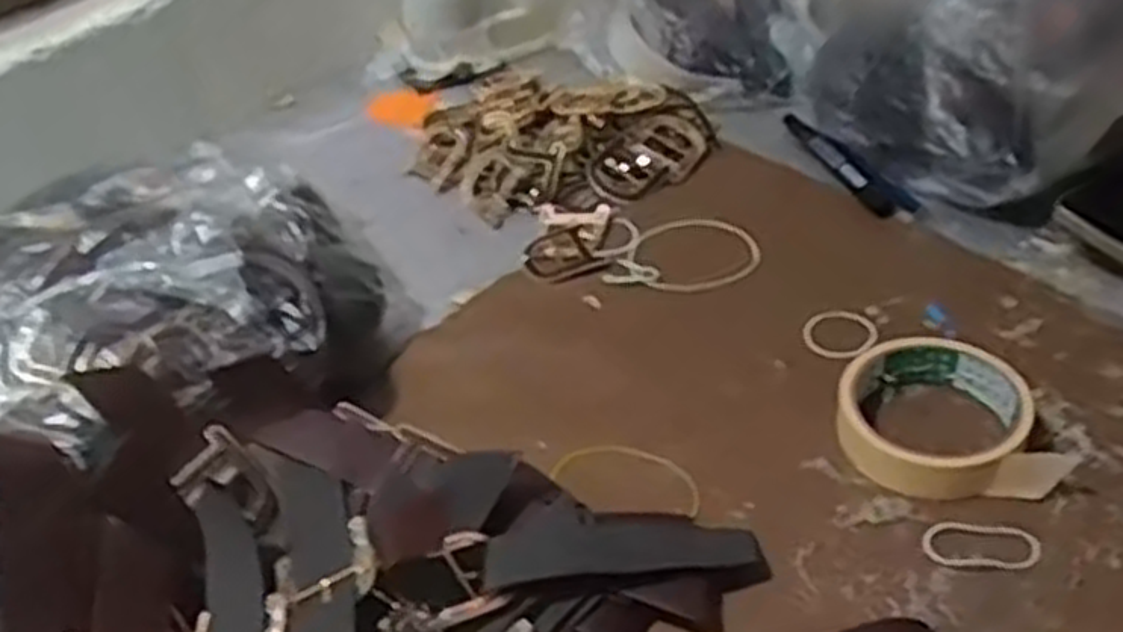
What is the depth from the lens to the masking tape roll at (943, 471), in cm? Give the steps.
Edges: (847, 457), (1080, 459)
True size across the line of sight ≈ 11.8 cm
Size in the image = √((1080 − 847)² + (459 − 457)²) = 233 px
Focal length ≈ 1110 px
Distance from the camera = focal length × true size / size in the image = 1110 × 11.8 / 233 = 56.2 cm
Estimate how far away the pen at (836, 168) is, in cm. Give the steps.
Edges: (786, 115), (892, 215)
True size across the line of sight ≈ 10.0 cm
Size in the image = √((892 − 786)² + (215 − 115)²) = 146 px
Distance from the camera = focal length × true size / size in the image = 1110 × 10.0 / 146 = 76.0 cm
